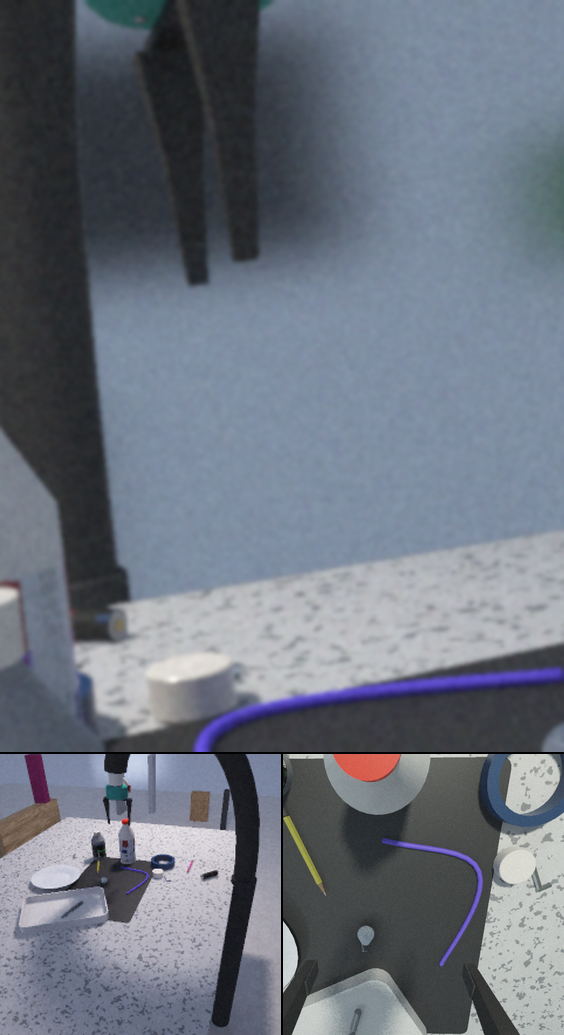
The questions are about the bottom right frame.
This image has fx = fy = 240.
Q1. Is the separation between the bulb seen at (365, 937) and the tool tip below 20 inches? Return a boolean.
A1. true

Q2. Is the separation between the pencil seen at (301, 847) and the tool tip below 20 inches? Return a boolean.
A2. true

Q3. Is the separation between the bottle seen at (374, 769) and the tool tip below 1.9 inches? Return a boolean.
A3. false

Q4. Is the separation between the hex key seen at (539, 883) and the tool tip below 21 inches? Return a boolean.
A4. true

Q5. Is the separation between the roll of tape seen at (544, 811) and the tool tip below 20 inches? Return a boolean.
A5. true

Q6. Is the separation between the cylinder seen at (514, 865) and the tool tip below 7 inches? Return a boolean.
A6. false

